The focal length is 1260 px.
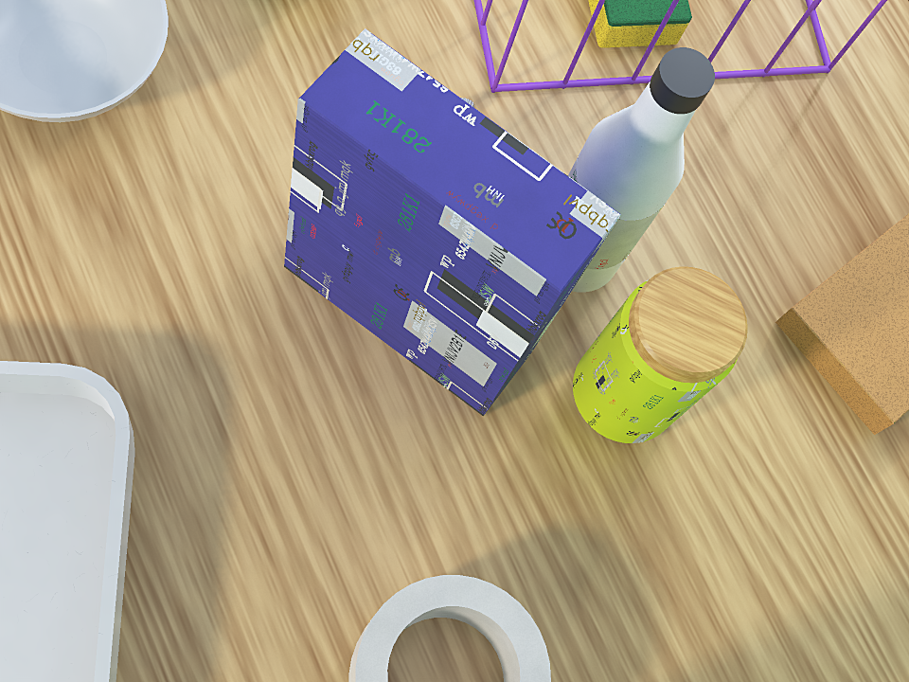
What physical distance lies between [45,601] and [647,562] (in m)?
0.367

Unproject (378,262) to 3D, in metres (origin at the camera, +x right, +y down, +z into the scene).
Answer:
(-0.044, -0.045, 0.731)

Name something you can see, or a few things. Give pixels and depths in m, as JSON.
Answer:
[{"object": "jar", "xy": [660, 354], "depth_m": 0.703}, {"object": "box", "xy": [433, 221], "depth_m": 0.646}]

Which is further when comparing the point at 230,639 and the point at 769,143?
the point at 769,143

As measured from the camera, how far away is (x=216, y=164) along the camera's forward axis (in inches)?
33.49

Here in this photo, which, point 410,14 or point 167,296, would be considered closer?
point 167,296

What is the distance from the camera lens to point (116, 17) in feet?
2.837

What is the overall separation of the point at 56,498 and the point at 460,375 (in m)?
0.255

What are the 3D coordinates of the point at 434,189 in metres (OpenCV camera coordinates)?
(-0.010, -0.075, 0.628)

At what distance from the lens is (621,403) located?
766 millimetres

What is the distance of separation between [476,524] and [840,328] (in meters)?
0.281

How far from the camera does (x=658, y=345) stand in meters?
0.704

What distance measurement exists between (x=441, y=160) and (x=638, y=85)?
1.109ft

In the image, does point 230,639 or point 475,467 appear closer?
point 230,639

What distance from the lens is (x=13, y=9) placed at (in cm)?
85.4

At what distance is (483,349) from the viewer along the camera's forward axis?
73.5 cm

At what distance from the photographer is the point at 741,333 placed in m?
0.715

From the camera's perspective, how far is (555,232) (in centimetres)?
63.0
